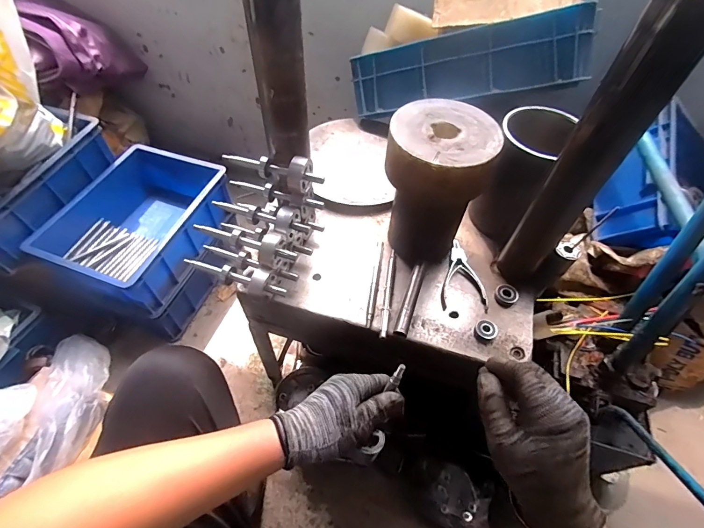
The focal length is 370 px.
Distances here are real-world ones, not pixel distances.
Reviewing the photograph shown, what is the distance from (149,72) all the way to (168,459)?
4.156ft

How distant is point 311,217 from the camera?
25.29 inches

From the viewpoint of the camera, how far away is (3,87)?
0.717 metres

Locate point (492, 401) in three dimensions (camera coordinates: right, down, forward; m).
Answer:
(0.130, 0.127, 0.346)

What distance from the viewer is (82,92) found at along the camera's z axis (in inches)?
41.20

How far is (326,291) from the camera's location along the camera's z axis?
0.598m

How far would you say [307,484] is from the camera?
0.817 m

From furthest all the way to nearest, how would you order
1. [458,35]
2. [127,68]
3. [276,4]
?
[127,68]
[458,35]
[276,4]

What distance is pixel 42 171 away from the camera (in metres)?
0.826

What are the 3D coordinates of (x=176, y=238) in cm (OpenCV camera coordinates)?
(-40.9, -5.9, 87.1)

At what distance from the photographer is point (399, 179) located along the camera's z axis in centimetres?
50.5

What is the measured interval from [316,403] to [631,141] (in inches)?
17.40

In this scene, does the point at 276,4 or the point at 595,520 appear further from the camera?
the point at 276,4

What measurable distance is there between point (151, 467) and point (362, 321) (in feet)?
1.026

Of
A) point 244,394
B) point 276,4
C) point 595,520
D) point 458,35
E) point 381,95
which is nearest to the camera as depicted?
point 595,520

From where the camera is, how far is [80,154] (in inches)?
35.24

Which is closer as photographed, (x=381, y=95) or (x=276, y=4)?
(x=276, y=4)

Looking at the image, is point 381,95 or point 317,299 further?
point 381,95

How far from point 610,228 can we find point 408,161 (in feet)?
1.717

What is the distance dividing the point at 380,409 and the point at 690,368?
0.939 metres

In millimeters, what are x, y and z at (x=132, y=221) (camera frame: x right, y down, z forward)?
(-607, -117, 1035)

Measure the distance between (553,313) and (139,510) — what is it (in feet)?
2.164

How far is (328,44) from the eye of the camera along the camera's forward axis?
1013mm
